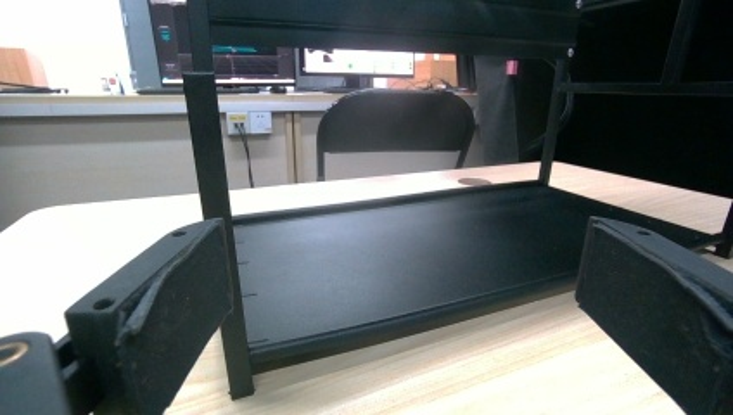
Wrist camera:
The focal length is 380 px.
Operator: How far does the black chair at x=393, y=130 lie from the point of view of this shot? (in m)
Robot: approximately 1.077m
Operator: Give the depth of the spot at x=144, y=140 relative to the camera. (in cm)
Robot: approximately 136.1cm
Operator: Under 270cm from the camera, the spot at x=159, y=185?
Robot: yes
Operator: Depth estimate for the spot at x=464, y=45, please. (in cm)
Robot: approximately 33.5cm
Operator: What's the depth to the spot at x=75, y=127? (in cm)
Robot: approximately 126.6cm
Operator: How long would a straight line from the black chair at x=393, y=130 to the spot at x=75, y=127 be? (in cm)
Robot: approximately 108.3cm
